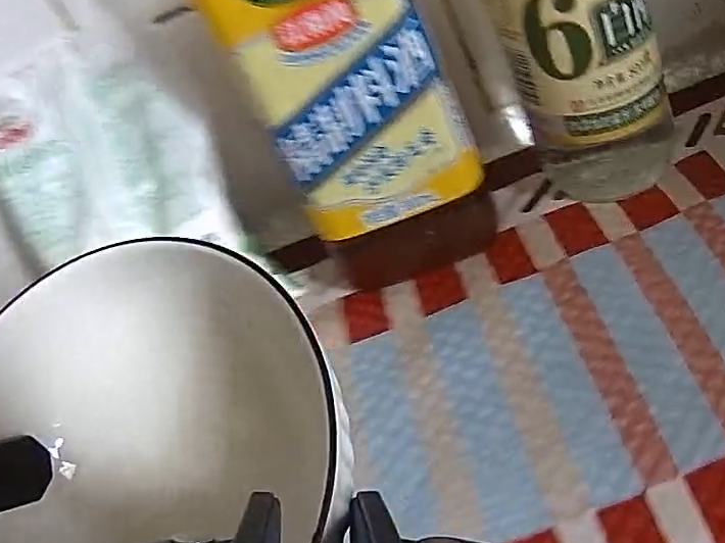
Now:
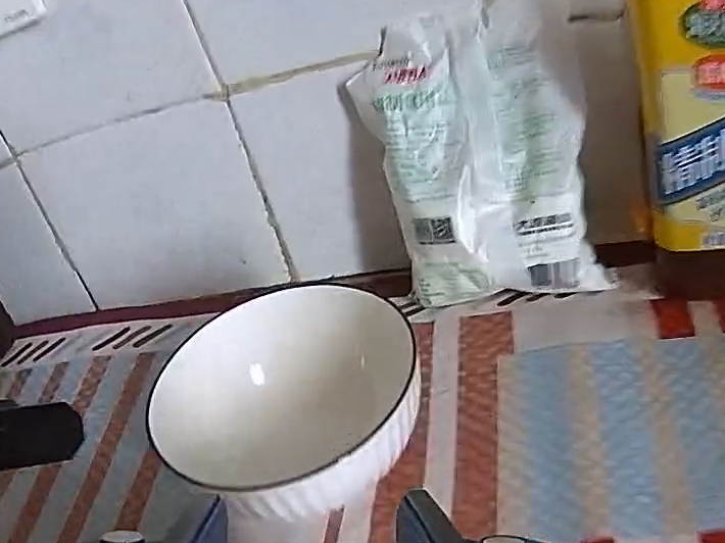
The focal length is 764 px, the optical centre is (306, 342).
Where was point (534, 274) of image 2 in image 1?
hidden
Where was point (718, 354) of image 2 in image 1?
[418, 347]
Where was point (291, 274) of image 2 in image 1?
hidden
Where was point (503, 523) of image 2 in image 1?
out of view
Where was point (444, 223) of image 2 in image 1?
hidden
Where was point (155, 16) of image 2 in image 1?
out of view
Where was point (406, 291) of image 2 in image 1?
hidden
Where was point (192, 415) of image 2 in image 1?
out of view
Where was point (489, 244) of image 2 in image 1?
hidden
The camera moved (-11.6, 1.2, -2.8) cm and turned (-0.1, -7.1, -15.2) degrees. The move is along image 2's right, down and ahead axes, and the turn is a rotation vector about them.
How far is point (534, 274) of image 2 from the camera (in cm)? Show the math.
In image 1: hidden, so can't triangulate
Depth by eye: about 37.3 cm
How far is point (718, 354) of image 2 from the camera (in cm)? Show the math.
In image 1: (418, 347)
Lens distortion: too large to triangulate
Depth by eye: about 32.3 cm
